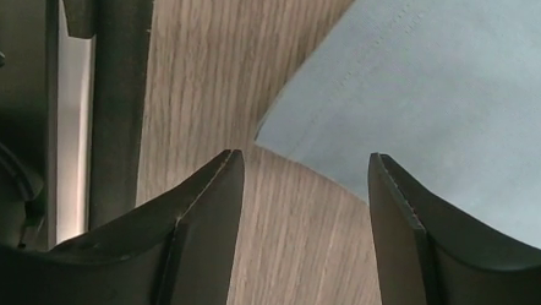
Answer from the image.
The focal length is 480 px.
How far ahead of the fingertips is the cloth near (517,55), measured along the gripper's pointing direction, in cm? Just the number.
5.7
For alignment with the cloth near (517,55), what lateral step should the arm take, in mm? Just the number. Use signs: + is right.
85
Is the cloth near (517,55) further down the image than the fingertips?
no
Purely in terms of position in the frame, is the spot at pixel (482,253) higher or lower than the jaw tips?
lower
